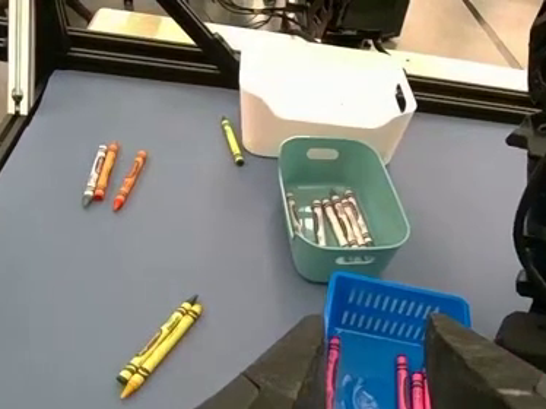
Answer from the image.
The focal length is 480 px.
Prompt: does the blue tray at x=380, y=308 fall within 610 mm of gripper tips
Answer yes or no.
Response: Yes

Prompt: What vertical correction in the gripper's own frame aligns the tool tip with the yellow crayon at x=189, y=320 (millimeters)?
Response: Down 121 mm

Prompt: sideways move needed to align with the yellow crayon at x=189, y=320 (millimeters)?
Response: Left 123 mm

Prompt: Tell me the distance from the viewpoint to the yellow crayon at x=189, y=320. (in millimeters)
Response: 376 mm

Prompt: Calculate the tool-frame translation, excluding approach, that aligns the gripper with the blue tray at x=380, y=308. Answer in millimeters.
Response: Right 30 mm; down 117 mm

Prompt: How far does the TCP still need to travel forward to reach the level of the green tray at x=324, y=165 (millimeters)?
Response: 415 mm

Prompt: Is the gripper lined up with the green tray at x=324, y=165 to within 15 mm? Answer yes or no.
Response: No

